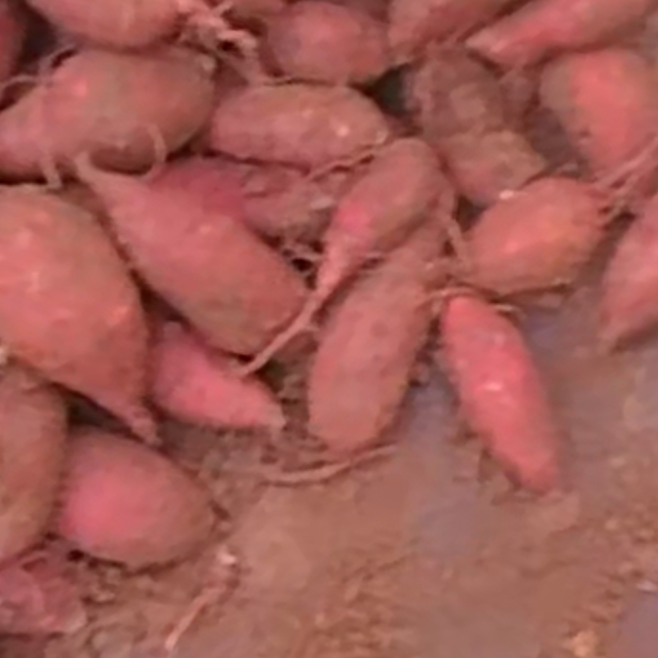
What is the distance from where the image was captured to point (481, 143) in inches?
24.46

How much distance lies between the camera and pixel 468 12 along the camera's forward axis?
60.4 cm

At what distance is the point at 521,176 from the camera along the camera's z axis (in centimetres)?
62.0

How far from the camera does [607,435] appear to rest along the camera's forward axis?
0.626m

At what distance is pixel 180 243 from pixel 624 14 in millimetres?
231

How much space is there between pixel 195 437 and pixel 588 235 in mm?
201

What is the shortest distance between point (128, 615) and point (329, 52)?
0.268m

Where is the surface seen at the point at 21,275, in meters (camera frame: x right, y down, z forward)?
(-0.120, -0.021, 0.536)

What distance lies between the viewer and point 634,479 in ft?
2.032

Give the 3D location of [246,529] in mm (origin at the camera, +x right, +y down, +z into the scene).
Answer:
(-37, 91, 621)

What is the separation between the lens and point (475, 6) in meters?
0.602

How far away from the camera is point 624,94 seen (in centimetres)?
62.1

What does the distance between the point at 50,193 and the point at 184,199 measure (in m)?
0.054

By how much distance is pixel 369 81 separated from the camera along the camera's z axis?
24.36 inches

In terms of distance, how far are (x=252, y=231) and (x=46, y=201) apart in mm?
88

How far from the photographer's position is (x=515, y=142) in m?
0.620

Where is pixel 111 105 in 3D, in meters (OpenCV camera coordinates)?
(-0.091, -0.094, 0.573)

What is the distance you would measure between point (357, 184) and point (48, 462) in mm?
178
